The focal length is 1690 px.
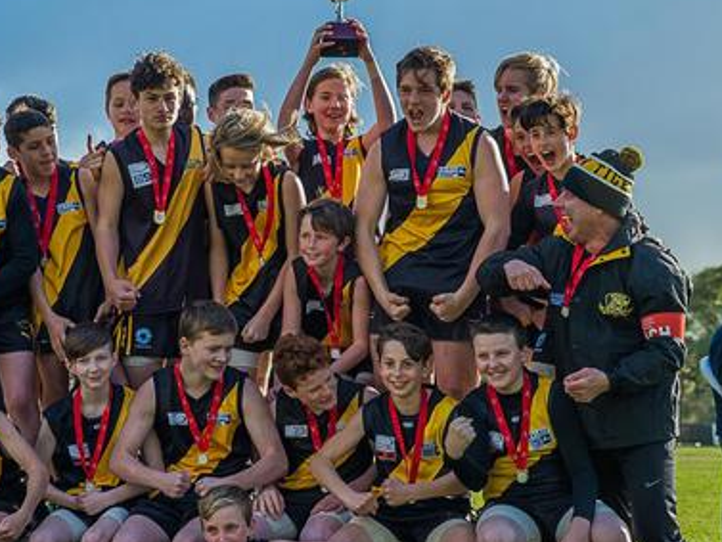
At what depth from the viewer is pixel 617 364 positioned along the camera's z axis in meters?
6.94

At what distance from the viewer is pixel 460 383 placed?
25.9 ft

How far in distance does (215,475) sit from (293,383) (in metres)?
0.56

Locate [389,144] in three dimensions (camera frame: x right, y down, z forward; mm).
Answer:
(135, -595, 7970)

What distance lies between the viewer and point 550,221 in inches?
316

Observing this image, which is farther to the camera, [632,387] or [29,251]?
[29,251]

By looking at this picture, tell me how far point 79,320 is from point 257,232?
1.01 metres

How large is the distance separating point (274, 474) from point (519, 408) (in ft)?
3.91

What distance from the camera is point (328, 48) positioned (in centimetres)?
875

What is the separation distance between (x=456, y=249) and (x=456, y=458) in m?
1.16

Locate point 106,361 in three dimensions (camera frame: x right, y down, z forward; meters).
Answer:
(-1.17, 0.41, 7.74)

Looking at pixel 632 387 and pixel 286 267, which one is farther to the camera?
pixel 286 267

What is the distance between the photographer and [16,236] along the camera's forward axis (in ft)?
26.4

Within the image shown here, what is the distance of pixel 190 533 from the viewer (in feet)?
24.4

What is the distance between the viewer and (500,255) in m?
7.20

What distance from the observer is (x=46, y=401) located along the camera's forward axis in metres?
8.66

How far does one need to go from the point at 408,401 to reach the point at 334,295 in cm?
97

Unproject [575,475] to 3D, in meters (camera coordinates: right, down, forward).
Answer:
(0.88, 0.84, 6.99)

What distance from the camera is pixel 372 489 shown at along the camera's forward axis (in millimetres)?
7581

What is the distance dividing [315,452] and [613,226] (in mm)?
1757
